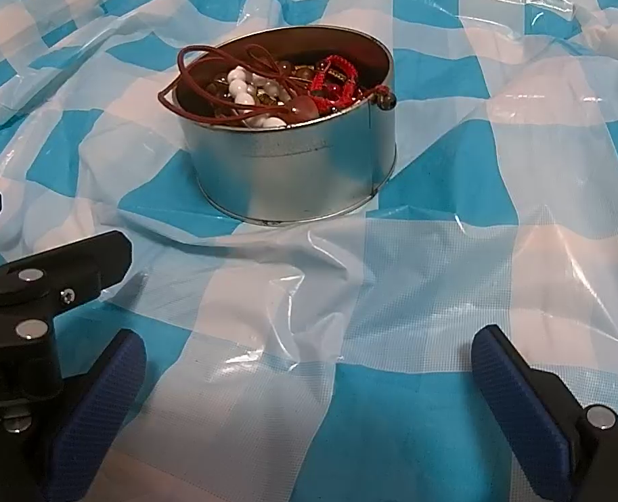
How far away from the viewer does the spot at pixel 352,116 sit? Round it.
14 cm
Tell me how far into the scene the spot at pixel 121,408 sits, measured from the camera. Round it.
9 cm
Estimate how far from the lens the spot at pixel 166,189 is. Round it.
19 cm
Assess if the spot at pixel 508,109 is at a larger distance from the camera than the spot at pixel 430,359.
Yes
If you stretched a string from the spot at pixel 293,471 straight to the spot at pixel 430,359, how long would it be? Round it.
5 cm
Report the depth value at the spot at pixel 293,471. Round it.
10 cm
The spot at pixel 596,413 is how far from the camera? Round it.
7 cm
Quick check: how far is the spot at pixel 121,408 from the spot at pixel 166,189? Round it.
12 cm
